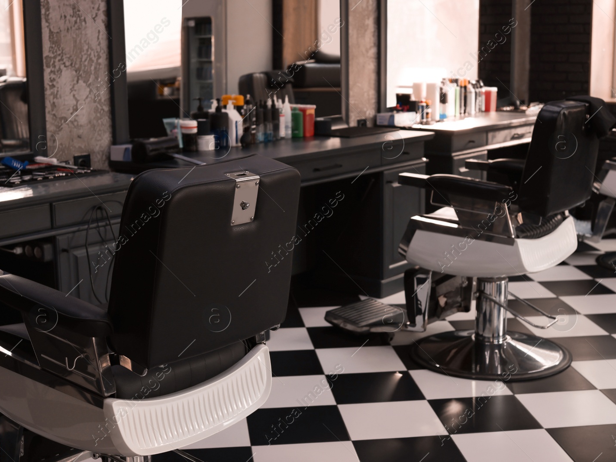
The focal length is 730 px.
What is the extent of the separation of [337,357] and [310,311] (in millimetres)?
635

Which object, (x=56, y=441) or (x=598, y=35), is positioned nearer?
(x=56, y=441)

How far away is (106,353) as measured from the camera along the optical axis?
5.12ft

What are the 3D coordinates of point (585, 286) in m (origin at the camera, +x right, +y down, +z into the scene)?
(1.57, 0.32, 4.14)

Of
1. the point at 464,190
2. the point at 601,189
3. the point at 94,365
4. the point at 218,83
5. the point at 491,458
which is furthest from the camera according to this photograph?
the point at 601,189

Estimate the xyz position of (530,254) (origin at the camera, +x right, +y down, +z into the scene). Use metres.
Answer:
(0.86, 0.09, 2.82)

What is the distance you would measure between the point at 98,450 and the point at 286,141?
91.7 inches

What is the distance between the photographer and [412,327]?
10.3ft

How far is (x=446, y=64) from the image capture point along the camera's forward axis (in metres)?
5.19

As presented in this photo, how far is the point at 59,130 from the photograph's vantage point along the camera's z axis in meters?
2.93

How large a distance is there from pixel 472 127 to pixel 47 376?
309 cm

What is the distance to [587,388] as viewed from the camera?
2826 mm

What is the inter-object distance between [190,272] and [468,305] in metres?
2.01

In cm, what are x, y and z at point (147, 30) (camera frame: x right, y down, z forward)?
(-69, -86, 313)

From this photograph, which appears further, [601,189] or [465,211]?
[601,189]

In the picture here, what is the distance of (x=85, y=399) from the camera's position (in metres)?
1.56

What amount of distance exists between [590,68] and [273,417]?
4.34 meters

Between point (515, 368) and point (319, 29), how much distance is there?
212 cm

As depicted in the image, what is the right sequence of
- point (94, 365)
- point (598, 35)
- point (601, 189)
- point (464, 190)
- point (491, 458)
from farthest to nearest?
1. point (598, 35)
2. point (601, 189)
3. point (464, 190)
4. point (491, 458)
5. point (94, 365)

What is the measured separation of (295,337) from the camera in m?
3.41

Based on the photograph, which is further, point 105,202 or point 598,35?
point 598,35

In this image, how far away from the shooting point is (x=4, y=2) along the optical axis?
2696mm

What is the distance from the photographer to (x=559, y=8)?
5787 millimetres
